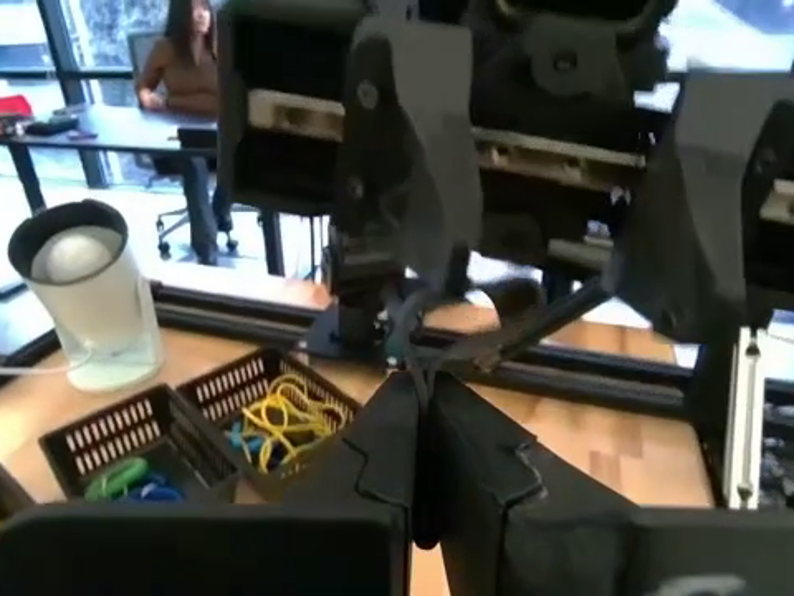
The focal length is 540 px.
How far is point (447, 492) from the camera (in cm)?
8.3
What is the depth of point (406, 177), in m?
0.15
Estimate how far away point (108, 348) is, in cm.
60.2
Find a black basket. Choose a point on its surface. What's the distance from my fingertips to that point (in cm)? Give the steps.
Where the fingertips would meet: at (416, 396), depth ≈ 11.0 cm
Black basket: at (151, 427), depth ≈ 50.6 cm
Forward = object depth − fingertip depth = 50.6 − 11.0 = 39.6 cm
Right of the fingertips ≈ -21.5 cm
Down from the fingertips ≈ 9.9 cm
Total distance = √(forward² + right² + down²) = √(39.6² + (-21.5)² + 9.9²) = 46.1 cm
